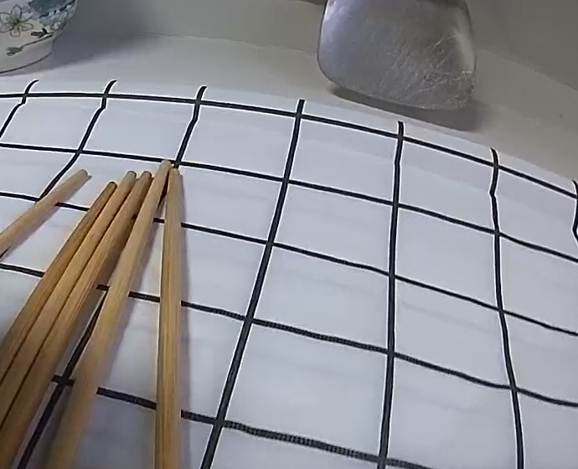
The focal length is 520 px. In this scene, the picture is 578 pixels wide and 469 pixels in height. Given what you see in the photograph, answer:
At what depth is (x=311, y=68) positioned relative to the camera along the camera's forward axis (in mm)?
349

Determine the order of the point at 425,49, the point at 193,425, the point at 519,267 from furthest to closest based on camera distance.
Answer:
the point at 425,49, the point at 519,267, the point at 193,425

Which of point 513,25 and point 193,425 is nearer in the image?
point 193,425

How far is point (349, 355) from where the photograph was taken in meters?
0.159

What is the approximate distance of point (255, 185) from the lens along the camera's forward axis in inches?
8.54

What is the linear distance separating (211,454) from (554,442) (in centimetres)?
11.3

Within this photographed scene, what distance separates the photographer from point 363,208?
0.215 m

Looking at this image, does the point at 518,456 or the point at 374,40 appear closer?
the point at 518,456

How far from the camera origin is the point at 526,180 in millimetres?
231

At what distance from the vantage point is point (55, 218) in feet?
0.611

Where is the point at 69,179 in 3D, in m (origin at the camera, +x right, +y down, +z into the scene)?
(-0.090, -0.027, 0.205)

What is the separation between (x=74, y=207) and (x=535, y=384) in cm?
18.5

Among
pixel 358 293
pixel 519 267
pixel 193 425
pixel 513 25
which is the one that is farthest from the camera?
pixel 513 25

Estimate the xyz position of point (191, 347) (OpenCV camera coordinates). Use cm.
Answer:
(-2.9, 3.4, 15.0)

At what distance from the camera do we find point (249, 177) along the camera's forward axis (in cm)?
22.0

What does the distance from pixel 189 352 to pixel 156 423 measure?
2.7 centimetres

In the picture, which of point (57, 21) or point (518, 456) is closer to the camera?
point (518, 456)

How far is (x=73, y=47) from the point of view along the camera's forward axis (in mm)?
344

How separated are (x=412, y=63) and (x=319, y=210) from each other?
0.441 feet

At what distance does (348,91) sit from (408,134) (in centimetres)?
10.2

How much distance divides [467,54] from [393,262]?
0.166m

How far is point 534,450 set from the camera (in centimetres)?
14.3

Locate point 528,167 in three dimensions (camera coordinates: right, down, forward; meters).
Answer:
(0.119, -0.040, 0.236)
